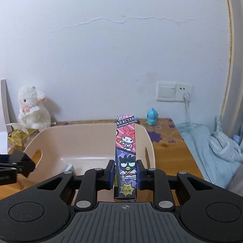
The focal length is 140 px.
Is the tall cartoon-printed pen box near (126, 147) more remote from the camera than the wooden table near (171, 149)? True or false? False.
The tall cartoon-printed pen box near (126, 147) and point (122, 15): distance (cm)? 55.9 cm.
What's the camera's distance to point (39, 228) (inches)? 1.3 in.
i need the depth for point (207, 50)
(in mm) 501 mm.
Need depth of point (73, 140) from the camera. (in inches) 15.6 in.
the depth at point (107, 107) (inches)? 25.3 in.
